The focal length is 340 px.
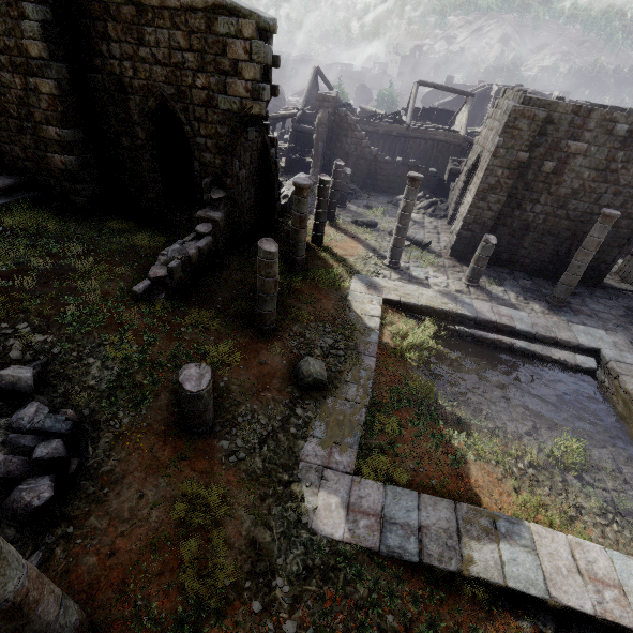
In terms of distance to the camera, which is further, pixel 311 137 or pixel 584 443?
pixel 311 137

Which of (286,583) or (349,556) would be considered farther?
(349,556)

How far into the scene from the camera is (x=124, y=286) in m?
8.95

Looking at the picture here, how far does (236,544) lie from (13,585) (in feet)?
10.9

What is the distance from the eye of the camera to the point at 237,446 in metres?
6.93

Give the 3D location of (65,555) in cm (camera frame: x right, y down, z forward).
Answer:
(-362, 345, 495)

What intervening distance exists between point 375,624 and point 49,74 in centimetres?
1484

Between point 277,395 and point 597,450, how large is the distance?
327 inches

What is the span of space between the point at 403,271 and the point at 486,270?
4481 millimetres

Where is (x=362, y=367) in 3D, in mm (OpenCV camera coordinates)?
(1300, 1449, 9681)

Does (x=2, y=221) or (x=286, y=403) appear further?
(x=2, y=221)

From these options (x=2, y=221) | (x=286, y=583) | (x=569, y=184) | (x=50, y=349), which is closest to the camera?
(x=286, y=583)

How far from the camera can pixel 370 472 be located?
23.4 ft

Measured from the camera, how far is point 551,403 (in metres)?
10.1

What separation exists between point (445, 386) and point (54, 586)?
29.9 feet

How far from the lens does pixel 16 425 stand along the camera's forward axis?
570 cm

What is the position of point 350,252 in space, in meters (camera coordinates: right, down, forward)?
(1.57, -2.94, 15.65)

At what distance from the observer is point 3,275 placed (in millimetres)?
8080

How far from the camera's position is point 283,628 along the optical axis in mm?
4936

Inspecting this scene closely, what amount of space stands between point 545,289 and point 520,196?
4323 millimetres

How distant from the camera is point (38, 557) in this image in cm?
482

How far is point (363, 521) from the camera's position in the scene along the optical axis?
632cm

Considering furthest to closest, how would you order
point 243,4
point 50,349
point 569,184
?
point 569,184, point 243,4, point 50,349
